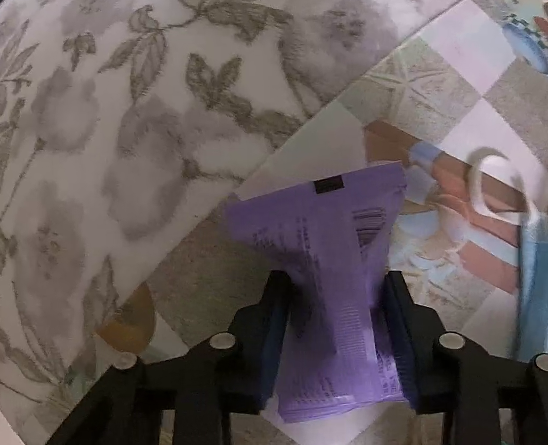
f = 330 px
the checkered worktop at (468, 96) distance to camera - 13.3 cm
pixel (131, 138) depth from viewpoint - 14.4 cm
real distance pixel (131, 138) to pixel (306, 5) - 11.2 cm
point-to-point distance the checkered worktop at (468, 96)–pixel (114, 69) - 18.7 cm
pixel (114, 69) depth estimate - 15.0 cm
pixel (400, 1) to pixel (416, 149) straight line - 9.2 cm
